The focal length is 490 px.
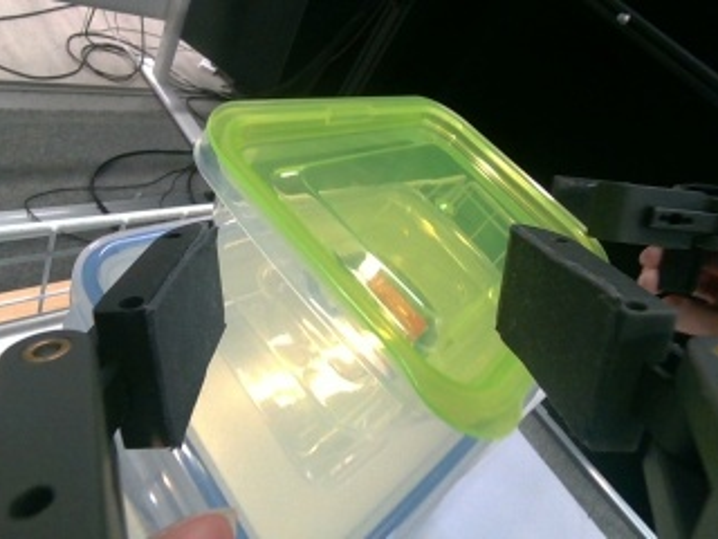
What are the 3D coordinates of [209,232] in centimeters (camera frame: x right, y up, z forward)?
(-3.5, 0.9, 11.2)

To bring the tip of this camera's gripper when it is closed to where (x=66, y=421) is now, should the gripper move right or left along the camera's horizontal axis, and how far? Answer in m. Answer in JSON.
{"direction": "left", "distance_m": 0.034}

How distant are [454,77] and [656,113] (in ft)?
1.67

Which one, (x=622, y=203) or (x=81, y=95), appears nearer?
(x=622, y=203)

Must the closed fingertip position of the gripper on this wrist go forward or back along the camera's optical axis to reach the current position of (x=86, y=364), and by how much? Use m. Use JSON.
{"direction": "back", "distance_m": 0.040}

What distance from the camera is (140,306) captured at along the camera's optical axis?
0.242ft

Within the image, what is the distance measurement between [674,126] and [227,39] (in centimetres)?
149.8

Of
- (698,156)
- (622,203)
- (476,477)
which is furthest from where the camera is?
(698,156)

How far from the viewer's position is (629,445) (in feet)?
0.27

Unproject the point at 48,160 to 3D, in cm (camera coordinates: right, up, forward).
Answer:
(-90.1, 31.6, 135.1)

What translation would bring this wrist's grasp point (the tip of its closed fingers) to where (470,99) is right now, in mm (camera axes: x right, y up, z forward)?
(303, 460, 1244)

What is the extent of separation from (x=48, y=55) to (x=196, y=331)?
204.6 cm

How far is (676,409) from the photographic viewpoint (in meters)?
0.07

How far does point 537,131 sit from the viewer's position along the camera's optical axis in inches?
49.71

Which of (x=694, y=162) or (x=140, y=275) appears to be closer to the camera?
(x=140, y=275)

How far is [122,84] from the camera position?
177.5 cm

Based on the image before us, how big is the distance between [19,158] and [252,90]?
85.1cm

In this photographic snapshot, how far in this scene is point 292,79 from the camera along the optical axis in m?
1.76

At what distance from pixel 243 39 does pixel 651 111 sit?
4.464 feet

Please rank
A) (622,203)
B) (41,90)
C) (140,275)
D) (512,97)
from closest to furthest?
1. (140,275)
2. (622,203)
3. (512,97)
4. (41,90)

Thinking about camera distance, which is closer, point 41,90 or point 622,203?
point 622,203

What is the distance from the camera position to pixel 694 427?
67 millimetres

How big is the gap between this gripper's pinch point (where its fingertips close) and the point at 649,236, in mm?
170

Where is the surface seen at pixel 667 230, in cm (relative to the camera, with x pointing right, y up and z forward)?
(13.4, 1.7, 22.0)

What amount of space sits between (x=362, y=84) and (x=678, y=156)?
890mm

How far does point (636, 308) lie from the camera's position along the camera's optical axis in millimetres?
79

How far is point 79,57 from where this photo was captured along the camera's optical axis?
1.75 meters
